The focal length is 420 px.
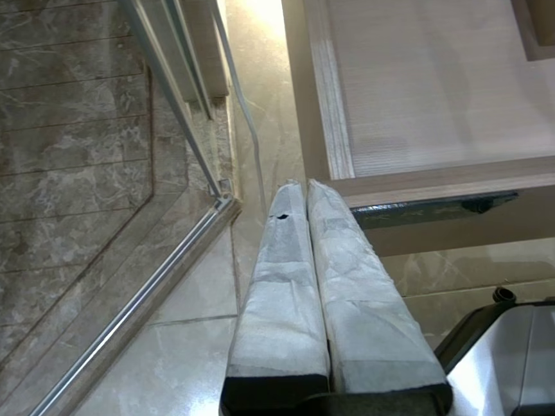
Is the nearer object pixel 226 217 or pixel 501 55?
pixel 501 55

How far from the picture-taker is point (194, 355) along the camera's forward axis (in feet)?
1.973

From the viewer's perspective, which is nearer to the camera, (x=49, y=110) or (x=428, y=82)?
(x=428, y=82)

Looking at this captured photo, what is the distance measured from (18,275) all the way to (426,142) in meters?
0.592

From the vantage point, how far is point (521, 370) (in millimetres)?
385

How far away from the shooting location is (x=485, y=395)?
38.0cm

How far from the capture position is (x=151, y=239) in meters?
0.625

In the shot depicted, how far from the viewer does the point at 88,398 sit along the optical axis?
1.912ft

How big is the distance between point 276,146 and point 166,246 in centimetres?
24.4

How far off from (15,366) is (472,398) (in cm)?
59.0

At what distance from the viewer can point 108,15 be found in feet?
2.395

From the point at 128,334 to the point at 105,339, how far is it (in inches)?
1.25

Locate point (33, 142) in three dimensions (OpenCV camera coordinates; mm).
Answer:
(-399, -107, 673)

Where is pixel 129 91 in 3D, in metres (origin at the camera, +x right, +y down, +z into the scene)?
(-0.250, -0.196, 0.701)

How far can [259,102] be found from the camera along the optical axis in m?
0.722

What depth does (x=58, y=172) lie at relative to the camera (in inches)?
25.89

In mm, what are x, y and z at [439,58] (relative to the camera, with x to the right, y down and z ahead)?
(173, -160, 452)

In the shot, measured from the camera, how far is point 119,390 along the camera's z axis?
587 mm

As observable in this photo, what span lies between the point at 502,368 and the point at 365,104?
286mm

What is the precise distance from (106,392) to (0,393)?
0.145 metres

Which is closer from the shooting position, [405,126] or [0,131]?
[405,126]
